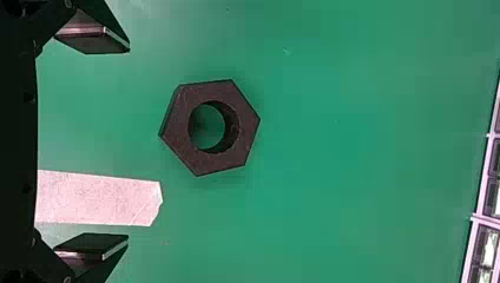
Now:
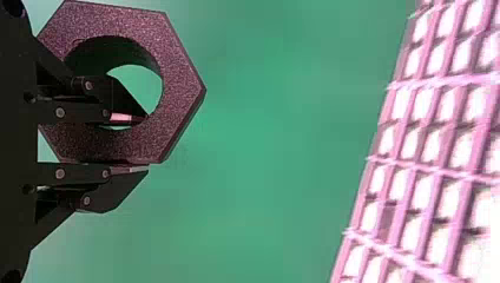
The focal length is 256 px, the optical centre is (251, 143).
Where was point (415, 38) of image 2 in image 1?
out of view
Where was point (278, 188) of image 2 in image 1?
[404, 177]
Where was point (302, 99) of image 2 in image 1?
[417, 82]
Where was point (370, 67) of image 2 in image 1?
[481, 36]
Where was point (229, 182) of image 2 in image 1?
[360, 176]
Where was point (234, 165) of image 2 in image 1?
[363, 159]
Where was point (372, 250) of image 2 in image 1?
out of view
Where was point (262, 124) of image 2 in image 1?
[383, 113]
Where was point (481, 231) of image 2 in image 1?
out of view
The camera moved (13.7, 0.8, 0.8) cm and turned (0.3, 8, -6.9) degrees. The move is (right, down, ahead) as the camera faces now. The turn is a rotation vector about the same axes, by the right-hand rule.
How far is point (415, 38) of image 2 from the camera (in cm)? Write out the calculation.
Same point in image 1: out of view, so can't triangulate
Estimated depth ~ 53.8 cm
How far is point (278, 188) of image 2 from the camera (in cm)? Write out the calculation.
Same point in image 1: (404, 177)
Lens distortion: small
Without the rotation = (404, 177) rotated by (-0.3, -8, 6.9) degrees = (354, 191)
Parallax in x = 354 - 278 = 76 px
Pixels from centre = 354 - 251 = 103 px
Depth = (focal length * move right - pixels from centre * move ahead) / parallax = (256 * 13.7 - 103 * 0.8) / 76 = (3507.2 - 82.4) / 76 = 3424.8 / 76 = 45.1 cm
